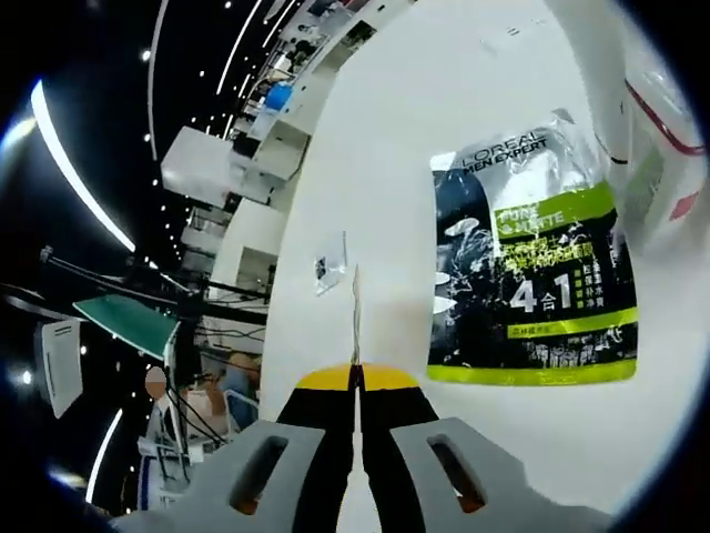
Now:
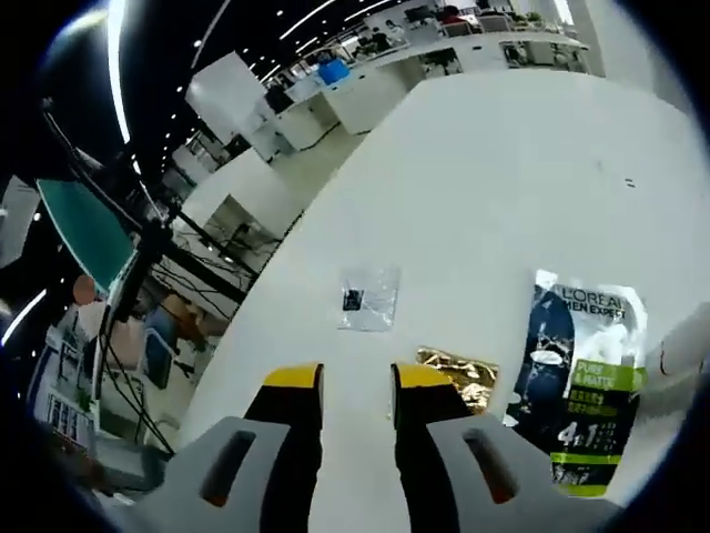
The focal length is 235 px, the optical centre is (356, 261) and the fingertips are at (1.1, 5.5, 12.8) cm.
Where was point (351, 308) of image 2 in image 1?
[321, 275]
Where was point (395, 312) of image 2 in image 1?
[346, 260]
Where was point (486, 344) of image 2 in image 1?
[407, 247]
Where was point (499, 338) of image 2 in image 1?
[416, 235]
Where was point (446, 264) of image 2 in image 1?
[368, 204]
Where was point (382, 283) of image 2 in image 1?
[335, 245]
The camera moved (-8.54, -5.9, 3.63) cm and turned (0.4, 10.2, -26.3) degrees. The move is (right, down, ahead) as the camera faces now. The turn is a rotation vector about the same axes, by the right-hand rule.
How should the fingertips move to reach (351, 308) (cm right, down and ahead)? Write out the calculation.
Match in image 1: (321, 275)
Lens distortion: small
With the camera's turn undone = (321, 275) rotated by (-0.4, -10.2, 26.3) degrees = (275, 250)
Disparity in x = 275 - 351 = -76 px
Pixels from centre = 275 - 356 = -81 px
Depth = (focal length * move right - pixels from centre * move ahead) / disparity = (235 * (-8.54) - (-81) * 3.63) / (-76) = (-2006.9 - (-294.03)) / (-76) = -1712.87 / (-76) = 22.5 cm
Right of the camera = (x - centre x) * depth / focal length = (351 - 356) * 22.5 / 235 = -0.5 cm
Down from the camera = (y - centre y) * depth / focal length = (308 - 261) * 22.5 / 235 = 4.5 cm
Offset = (right, down, depth) - fingertips = (-0.5, 4.5, 22.5) - (1.1, 5.5, 12.8) = (-1.6, -1.0, 9.7) cm
Would the fingertips close on that exact spot? no
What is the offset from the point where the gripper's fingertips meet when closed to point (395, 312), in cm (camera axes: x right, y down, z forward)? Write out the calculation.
Match in image 1: (346, 260)
Lens distortion: small
With the camera's turn undone = (346, 260) rotated by (-0.4, -10.2, 26.3) degrees = (306, 248)
Disparity in x = 306 - 395 = -89 px
Pixels from centre = 306 - 356 = -50 px
Depth = (focal length * move right - pixels from centre * move ahead) / disparity = (235 * (-8.54) - (-50) * 3.63) / (-89) = (-2006.9 - (-181.5)) / (-89) = -1825.4 / (-89) = 20.5 cm
Right of the camera ≈ 3.5 cm
Down from the camera ≈ 4.6 cm
Offset = (right, down, depth) - fingertips = (3.5, 4.6, 20.5) - (1.1, 5.5, 12.8) = (2.4, -0.9, 7.7) cm
Would the fingertips close on that exact spot? no
